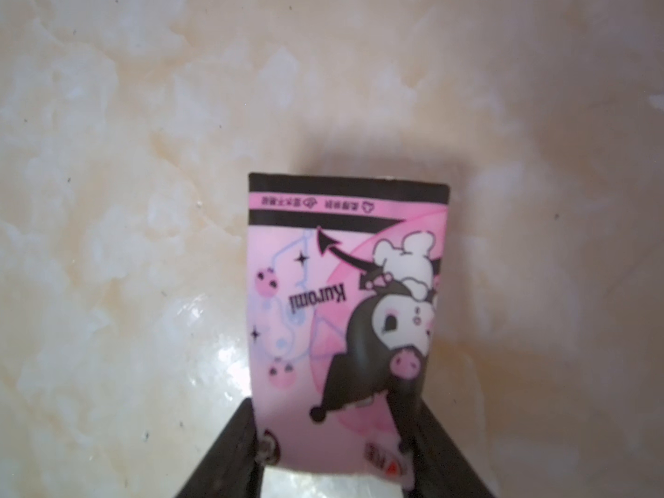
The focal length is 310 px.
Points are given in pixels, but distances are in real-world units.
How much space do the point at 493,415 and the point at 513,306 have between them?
32mm

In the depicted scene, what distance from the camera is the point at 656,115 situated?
9.6cm

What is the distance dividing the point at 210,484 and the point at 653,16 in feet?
0.56

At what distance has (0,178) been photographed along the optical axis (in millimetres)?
124

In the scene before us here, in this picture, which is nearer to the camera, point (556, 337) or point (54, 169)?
point (556, 337)

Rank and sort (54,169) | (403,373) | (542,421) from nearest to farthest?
1. (403,373)
2. (542,421)
3. (54,169)

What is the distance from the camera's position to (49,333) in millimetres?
119

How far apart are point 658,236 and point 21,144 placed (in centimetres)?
22.7

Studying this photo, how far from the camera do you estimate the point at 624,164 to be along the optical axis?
0.10 meters

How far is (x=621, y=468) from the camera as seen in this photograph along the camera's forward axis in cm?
9.5

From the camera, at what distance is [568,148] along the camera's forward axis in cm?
9.8

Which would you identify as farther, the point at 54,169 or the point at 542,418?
the point at 54,169

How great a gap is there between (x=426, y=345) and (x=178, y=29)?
0.439ft

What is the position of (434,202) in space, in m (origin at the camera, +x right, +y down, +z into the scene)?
(0.025, -0.011, 0.076)

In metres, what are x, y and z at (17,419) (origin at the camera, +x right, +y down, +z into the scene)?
(-0.121, 0.061, 0.119)

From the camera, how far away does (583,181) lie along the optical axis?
98 millimetres

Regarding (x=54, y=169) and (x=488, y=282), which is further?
(x=54, y=169)

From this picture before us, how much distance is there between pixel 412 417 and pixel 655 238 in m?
0.09

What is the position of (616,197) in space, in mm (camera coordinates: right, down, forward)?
(86, -15, 96)

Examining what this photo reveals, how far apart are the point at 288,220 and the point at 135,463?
105 mm

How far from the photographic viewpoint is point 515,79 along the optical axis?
101mm

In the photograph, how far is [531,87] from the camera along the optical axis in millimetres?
100

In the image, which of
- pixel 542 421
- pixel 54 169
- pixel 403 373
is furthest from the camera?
pixel 54 169
